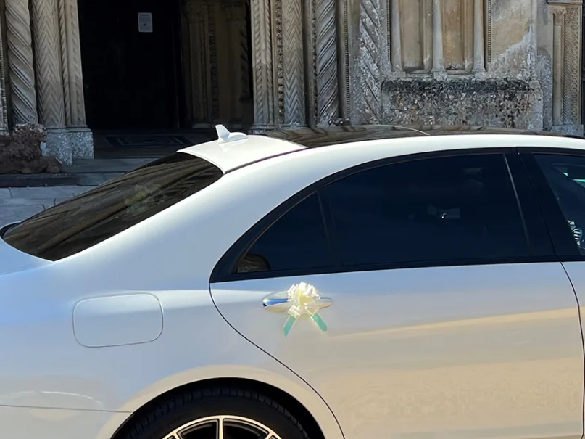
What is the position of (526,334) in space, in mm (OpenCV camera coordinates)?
(835, 411, 3875)

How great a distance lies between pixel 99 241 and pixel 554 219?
1.65 m

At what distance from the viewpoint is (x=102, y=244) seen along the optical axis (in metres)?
3.79

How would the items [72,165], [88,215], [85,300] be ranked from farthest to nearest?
1. [72,165]
2. [88,215]
3. [85,300]

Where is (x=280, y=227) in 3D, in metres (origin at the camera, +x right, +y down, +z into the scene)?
(-0.04, 0.03, 3.84)

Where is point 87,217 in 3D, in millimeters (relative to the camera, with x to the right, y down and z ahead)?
(-757, -5, 4244)

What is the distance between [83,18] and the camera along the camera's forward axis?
2084 centimetres

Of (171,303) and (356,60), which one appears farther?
(356,60)

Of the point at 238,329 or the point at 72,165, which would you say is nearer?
the point at 238,329

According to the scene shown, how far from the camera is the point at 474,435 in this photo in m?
3.87

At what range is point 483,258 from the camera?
13.0 feet

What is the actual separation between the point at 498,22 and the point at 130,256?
12.0m

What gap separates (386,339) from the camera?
12.3 feet

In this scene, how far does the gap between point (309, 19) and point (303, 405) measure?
11.6 metres

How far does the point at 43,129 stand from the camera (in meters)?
13.2

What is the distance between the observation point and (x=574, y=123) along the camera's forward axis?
52.9ft

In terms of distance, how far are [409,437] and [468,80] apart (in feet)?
37.3

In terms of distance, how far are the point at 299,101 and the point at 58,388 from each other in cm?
1189

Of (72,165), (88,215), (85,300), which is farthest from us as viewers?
(72,165)

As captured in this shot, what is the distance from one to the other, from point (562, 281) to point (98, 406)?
1.68 m

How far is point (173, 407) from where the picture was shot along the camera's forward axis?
11.7 feet

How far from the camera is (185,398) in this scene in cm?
360
